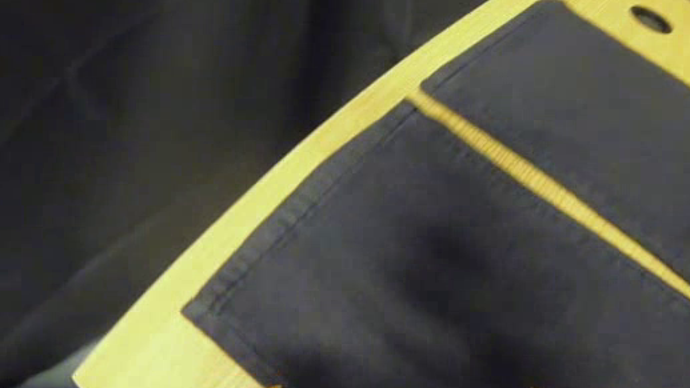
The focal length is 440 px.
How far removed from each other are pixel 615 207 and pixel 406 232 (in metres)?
0.146

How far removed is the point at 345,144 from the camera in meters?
0.278

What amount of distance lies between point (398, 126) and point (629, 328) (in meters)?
0.213

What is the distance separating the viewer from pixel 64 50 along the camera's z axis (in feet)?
1.619

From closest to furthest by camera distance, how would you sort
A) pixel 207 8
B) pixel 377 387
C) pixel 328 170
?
1. pixel 377 387
2. pixel 328 170
3. pixel 207 8

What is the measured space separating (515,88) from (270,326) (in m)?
0.255

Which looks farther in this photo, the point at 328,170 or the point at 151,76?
the point at 151,76

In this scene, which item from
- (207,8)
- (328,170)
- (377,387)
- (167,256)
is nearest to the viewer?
(377,387)

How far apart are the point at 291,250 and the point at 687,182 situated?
29.6 cm

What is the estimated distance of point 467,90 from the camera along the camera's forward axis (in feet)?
0.973

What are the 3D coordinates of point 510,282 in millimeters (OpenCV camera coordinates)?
(94, 57, 227)

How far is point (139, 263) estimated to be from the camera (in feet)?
3.234

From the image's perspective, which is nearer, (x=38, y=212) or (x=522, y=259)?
(x=522, y=259)

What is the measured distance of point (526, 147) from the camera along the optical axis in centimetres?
27.1

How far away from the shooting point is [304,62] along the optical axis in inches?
31.10

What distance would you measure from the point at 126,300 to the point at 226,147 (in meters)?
0.625

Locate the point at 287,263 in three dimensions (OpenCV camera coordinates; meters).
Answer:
(-0.034, 0.045, 0.242)

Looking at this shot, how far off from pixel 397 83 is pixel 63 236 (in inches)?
31.79

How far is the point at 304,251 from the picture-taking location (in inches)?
9.64

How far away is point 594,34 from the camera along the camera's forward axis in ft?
1.090

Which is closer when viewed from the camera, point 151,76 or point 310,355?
point 310,355

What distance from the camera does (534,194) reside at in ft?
0.833

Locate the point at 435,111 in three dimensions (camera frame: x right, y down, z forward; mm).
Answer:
(62, -67, 290)
